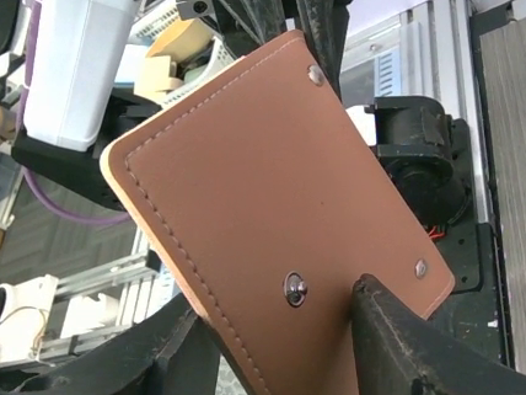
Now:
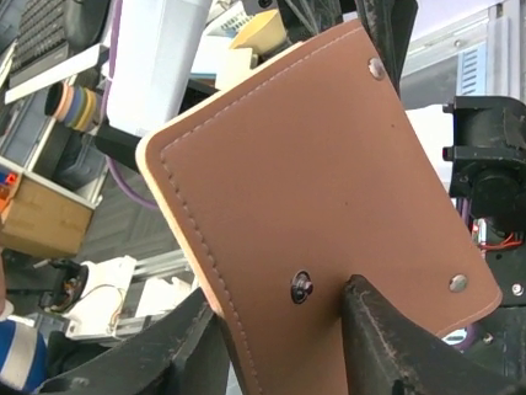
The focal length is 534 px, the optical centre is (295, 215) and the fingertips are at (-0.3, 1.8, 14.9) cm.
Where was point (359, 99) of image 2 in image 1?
[308, 104]
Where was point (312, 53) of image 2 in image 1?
[263, 60]
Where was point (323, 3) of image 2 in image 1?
[268, 9]
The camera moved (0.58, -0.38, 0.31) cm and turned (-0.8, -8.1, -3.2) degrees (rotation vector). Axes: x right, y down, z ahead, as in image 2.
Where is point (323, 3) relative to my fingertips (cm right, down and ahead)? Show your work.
Match in image 1: (268, 9)
Lens distortion: too large to triangulate
Depth ≈ 17.1 cm
Right of the camera = (x - centre x) * depth / focal length = (323 - 295) * 17.1 / 534 = 0.9 cm
Down from the camera = (y - centre y) * depth / focal length = (3 - 215) * 17.1 / 534 = -6.8 cm
Offset = (right, down, depth) - fingertips = (0.9, -6.8, 17.1) - (-0.3, 1.8, 14.9) = (1.2, -8.6, 2.2) cm
Would the fingertips close on that exact spot? no
